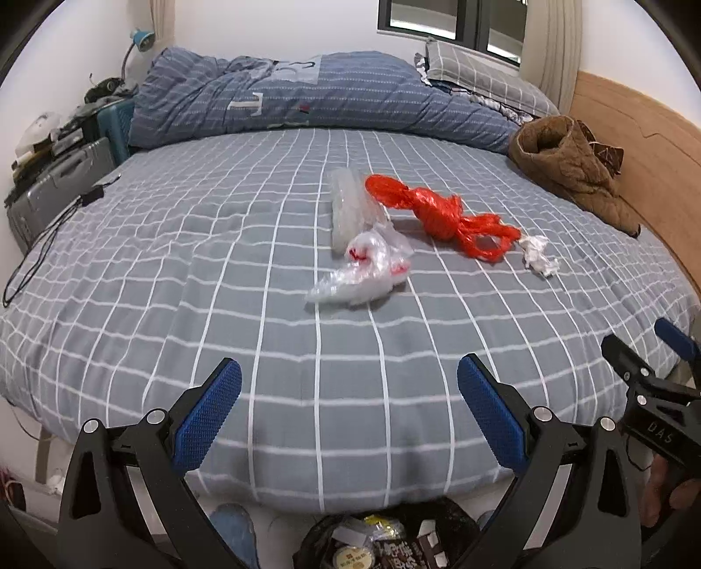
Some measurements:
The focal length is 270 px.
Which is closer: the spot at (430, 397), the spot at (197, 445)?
The spot at (197, 445) is nearer the lens.
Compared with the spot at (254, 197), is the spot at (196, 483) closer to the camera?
Yes.
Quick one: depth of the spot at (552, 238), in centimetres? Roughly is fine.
37 centimetres.
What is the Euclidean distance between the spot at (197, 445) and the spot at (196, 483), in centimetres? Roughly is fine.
Best guess: 15 centimetres.
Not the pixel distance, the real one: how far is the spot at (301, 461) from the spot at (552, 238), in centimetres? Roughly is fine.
The distance is about 50 centimetres.
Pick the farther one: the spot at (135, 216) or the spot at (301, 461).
The spot at (135, 216) is more distant.
